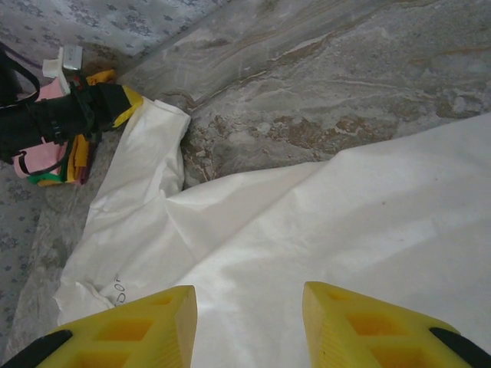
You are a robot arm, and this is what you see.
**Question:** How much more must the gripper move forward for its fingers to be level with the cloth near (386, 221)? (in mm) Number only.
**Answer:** 113

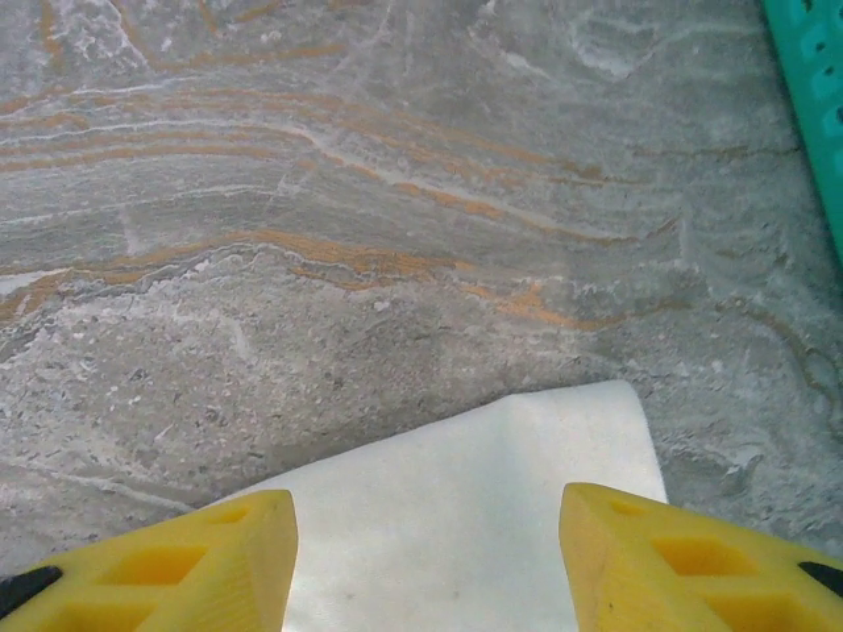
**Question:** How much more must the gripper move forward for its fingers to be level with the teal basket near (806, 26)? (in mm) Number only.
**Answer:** 92

